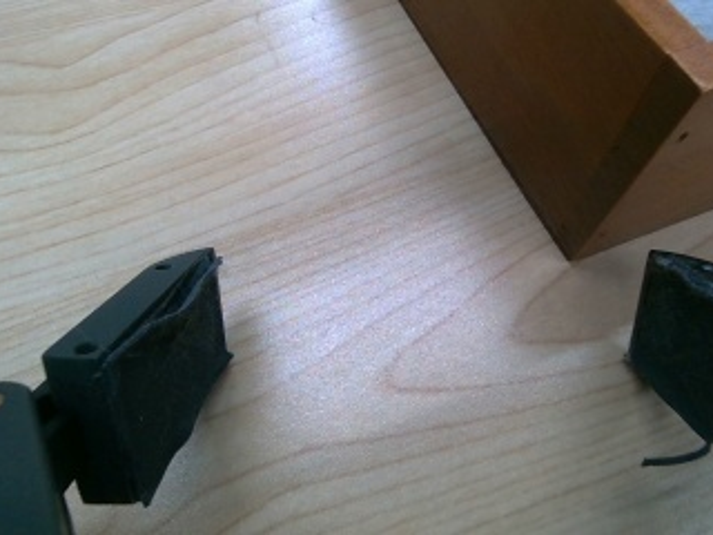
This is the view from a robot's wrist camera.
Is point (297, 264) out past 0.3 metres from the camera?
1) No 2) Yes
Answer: 1)
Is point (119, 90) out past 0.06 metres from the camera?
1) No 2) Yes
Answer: 2)
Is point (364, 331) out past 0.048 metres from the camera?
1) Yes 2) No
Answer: 1)
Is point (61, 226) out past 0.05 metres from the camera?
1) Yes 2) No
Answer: 1)
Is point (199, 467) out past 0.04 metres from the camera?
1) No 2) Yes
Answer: 2)
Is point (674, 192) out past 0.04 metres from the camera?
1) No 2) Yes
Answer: 2)
